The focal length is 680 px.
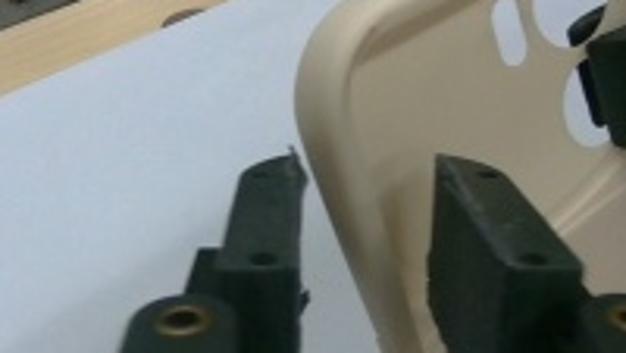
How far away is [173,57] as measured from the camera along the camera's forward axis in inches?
16.25

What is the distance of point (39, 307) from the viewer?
282mm

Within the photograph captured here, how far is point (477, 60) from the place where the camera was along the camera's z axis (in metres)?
0.12

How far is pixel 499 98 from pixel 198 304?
7.7 centimetres

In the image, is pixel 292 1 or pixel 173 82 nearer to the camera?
pixel 173 82

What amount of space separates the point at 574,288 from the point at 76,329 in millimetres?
244

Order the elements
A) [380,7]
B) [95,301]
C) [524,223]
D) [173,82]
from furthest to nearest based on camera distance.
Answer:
1. [173,82]
2. [95,301]
3. [380,7]
4. [524,223]

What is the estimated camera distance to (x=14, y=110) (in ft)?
1.22

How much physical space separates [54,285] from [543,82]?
232mm

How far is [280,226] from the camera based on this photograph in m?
0.08

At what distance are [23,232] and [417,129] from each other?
24.6cm

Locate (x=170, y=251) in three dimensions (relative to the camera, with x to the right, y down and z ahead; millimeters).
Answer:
(-64, 34, 306)

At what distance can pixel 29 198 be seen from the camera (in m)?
0.33

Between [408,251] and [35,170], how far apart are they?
0.27 metres

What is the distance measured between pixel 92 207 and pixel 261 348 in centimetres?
26.8

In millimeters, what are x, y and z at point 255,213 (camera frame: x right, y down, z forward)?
(-7, 5, 86)

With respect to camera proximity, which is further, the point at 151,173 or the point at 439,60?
the point at 151,173

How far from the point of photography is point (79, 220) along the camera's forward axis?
1.041 feet

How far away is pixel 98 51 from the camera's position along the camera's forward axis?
45.1 cm

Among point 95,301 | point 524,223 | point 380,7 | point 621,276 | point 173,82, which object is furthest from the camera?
point 173,82

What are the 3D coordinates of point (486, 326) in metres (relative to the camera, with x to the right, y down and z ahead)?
(0.019, 0.017, 0.075)

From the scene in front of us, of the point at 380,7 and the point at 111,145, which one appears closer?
the point at 380,7

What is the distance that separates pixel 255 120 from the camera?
374 mm
